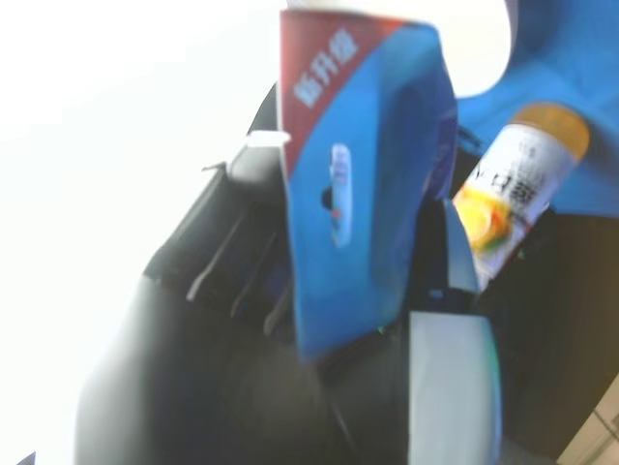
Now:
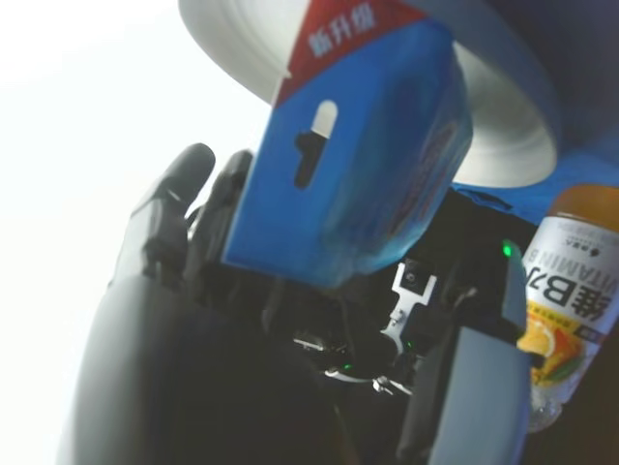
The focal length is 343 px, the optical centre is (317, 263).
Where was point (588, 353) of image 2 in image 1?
[514, 236]
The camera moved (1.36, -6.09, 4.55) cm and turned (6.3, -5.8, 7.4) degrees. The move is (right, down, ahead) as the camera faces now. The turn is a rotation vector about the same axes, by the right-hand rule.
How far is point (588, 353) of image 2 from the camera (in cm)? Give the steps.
Same point in image 1: (514, 236)
Lens distortion: too large to triangulate
Depth by eye ≈ 16.9 cm
